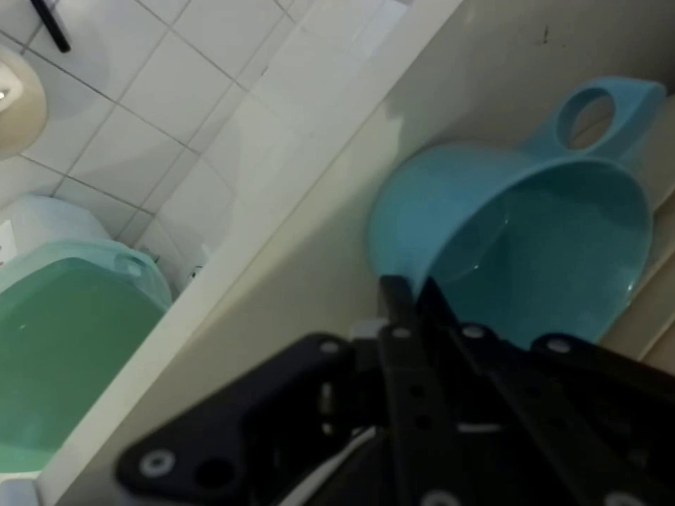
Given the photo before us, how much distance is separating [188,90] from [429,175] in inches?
22.72

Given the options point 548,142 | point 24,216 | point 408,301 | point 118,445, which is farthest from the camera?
point 24,216

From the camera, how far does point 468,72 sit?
0.634 feet

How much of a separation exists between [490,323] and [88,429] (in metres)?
0.18

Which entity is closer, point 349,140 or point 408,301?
point 408,301

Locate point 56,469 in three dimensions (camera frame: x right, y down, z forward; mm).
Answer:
(-119, 92, 214)

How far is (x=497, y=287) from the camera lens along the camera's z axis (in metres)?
0.23

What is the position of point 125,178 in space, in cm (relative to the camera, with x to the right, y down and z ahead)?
(-29.1, -10.3, 69.6)

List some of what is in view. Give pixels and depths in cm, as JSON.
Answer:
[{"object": "cup", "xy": [519, 217], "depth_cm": 22.4}]

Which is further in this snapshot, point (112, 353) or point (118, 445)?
point (112, 353)

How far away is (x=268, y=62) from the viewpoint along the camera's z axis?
719 millimetres

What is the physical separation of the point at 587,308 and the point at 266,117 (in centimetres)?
55.9

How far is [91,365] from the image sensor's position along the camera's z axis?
0.54 metres

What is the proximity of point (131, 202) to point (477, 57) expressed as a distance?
0.64m

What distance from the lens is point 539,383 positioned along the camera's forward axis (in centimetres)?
10.1

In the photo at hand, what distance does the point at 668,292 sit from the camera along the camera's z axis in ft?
0.64

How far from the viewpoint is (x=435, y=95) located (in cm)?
19.1

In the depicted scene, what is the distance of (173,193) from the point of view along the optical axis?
75.4 centimetres
